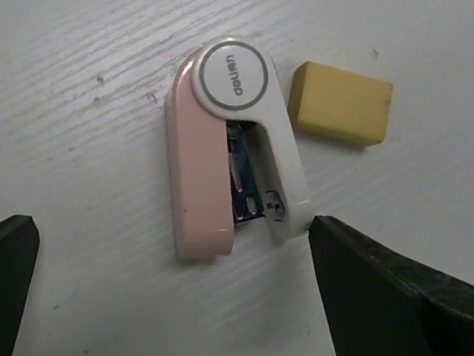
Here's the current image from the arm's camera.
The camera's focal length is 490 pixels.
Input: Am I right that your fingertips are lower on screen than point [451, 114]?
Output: Yes.
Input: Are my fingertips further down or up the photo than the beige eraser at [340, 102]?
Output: Down.
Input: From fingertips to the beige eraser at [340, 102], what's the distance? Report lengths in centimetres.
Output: About 7.0 cm.
